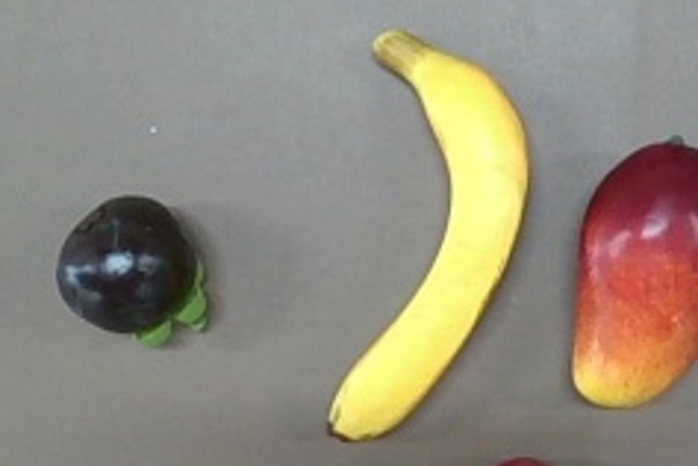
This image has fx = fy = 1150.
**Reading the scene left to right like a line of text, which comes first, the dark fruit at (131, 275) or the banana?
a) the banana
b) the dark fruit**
b

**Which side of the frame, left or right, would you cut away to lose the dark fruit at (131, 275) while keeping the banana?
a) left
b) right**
a

